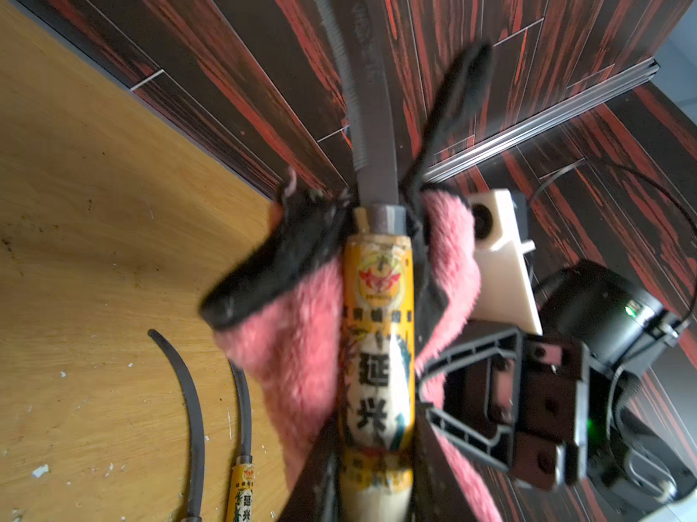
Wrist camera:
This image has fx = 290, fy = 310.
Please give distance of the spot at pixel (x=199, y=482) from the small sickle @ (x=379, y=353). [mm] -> 306
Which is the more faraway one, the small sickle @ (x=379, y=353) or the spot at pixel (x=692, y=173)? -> spot at pixel (x=692, y=173)
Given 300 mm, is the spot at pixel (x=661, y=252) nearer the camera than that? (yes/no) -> No.
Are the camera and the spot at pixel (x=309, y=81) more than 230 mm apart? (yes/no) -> Yes.
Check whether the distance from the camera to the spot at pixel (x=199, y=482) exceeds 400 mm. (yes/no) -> No.
